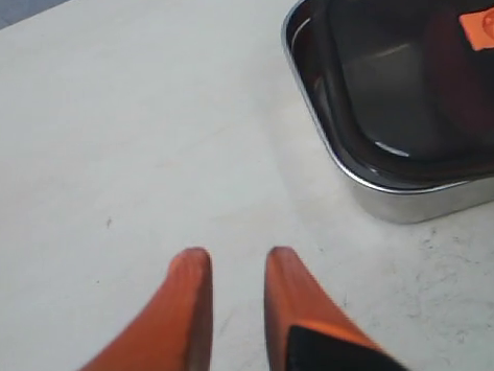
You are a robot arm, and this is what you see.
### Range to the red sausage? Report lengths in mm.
Close to 252 mm.

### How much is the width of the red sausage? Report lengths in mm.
I'd say 23 mm.

